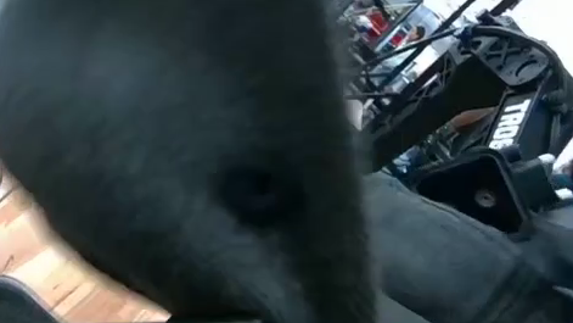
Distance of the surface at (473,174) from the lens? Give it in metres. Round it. I'd say 0.22 metres.
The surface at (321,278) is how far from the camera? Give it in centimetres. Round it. Roughly 7 centimetres from the viewpoint.
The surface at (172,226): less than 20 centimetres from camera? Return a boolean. True
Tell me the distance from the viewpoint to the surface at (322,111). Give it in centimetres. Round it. Its depth is about 7 centimetres.
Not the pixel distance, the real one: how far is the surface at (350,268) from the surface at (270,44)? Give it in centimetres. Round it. Straight line: 4 centimetres.
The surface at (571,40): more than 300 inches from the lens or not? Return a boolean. False
